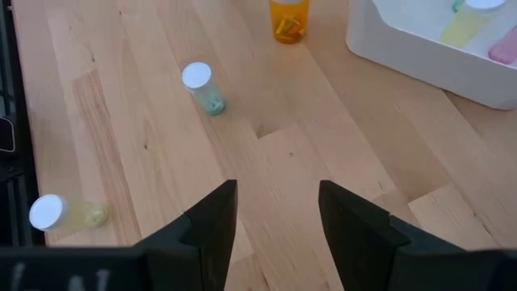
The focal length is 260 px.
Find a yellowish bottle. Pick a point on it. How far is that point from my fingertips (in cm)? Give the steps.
Where the fingertips would meet: at (282, 190), depth: about 10.9 cm
Yellowish bottle: at (296, 13), depth: about 26.1 cm
Ahead = object depth - fingertip depth = 26.1 - 10.9 = 15.2 cm
Right of the fingertips: about 2.9 cm
Down from the fingertips: about -15.1 cm
Total distance = sqrt(ahead^2 + right^2 + down^2) = sqrt(15.2^2 + 2.9^2 + (-15.1)^2) = 21.6 cm
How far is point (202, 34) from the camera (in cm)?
32.0
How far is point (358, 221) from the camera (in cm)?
7.4
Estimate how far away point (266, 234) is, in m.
0.24
